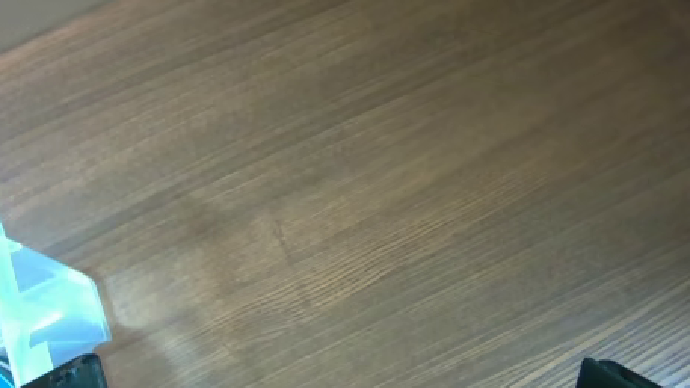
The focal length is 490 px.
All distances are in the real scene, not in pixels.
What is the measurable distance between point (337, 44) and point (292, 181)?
0.489 ft

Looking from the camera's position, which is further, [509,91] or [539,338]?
[509,91]

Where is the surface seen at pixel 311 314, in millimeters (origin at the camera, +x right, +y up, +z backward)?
(-27, -100, -404)

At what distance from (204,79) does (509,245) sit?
0.33m

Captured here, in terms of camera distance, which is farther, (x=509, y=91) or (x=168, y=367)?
(x=509, y=91)

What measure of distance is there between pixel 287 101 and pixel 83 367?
40.2cm

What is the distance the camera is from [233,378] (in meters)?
0.39

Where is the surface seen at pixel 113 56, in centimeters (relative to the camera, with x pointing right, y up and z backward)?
(-23.4, 13.9, -49.9)

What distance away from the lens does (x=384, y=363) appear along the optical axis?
38.8 cm

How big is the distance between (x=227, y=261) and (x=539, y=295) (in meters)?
0.26

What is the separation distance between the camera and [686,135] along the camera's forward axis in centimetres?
42.9

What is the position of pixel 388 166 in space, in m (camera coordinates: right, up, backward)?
(0.039, 0.024, -0.441)

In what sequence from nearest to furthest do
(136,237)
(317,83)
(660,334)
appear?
(660,334), (136,237), (317,83)

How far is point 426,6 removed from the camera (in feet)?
1.61

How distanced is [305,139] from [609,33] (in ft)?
1.02

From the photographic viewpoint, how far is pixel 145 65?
0.49 m

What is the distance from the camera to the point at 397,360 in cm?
38.8

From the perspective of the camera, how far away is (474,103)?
0.46 m

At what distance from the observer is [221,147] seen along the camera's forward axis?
45.9 centimetres

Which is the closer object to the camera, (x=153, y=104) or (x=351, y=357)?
(x=351, y=357)

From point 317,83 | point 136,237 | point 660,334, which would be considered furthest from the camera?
point 317,83

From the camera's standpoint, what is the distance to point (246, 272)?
420 mm

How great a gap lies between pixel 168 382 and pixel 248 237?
133 mm
